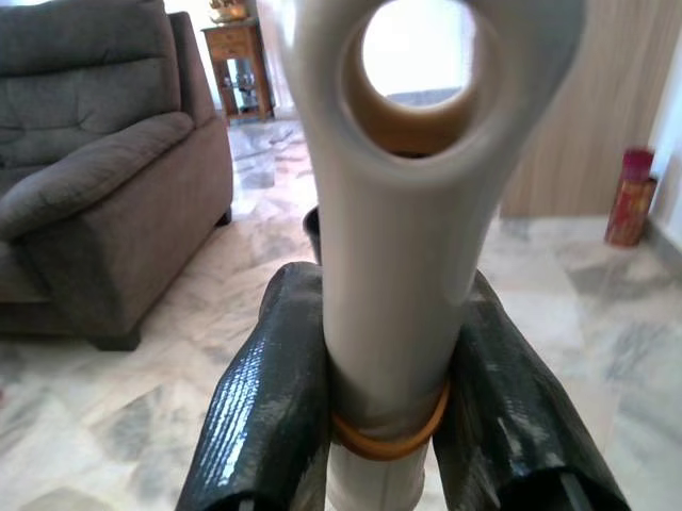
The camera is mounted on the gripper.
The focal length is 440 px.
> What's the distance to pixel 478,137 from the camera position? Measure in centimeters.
roughly 5.6 cm
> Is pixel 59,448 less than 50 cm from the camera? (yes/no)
no
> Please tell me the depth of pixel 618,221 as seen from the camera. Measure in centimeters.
roughly 138.1 cm
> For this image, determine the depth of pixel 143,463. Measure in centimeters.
roughly 96.8 cm
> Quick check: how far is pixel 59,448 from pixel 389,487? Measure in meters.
roughly 1.228 m
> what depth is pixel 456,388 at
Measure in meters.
roughly 0.066 m
